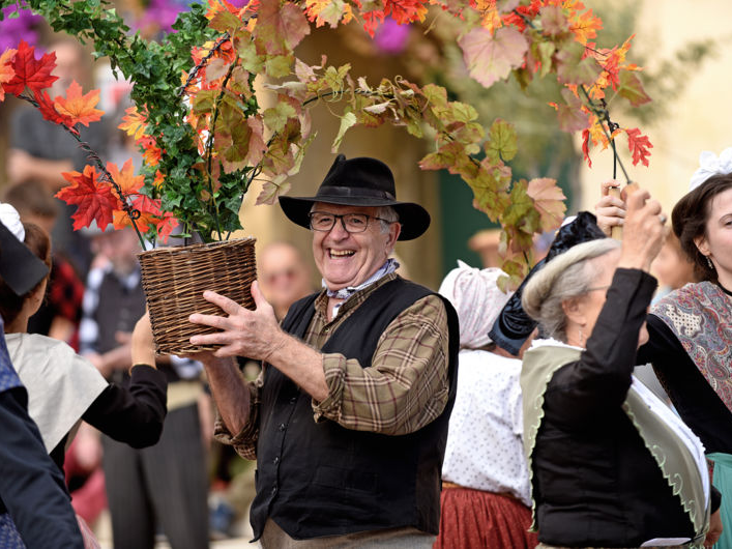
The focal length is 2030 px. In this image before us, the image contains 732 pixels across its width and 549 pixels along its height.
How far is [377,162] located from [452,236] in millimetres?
11769

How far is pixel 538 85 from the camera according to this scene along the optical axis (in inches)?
605

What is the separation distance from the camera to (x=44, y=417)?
5798 mm

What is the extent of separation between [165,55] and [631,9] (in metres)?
9.41

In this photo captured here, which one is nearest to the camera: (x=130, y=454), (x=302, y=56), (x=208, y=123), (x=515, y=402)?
(x=208, y=123)

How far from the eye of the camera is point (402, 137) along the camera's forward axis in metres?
17.9

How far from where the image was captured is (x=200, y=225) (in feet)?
18.7

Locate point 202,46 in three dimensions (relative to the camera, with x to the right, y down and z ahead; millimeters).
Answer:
(-474, -662, 5899)

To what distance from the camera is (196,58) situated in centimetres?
577

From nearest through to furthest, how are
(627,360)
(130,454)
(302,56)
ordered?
1. (627,360)
2. (130,454)
3. (302,56)

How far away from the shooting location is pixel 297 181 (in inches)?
656

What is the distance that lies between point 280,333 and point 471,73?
942 millimetres

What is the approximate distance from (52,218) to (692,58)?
5608mm

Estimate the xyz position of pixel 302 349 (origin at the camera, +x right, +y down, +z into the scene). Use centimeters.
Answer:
(-17, 20, 543)

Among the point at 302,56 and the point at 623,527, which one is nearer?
the point at 623,527

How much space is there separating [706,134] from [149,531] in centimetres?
557

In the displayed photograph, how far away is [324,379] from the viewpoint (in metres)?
5.35

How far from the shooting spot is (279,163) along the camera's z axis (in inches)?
242

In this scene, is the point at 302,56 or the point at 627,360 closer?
the point at 627,360

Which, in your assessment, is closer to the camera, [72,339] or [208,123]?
[208,123]

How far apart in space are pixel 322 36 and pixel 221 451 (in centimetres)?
397

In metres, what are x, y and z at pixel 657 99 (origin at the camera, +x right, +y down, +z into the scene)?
(2.09, -1.25, 14.57)

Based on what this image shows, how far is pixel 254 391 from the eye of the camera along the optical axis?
6438 mm
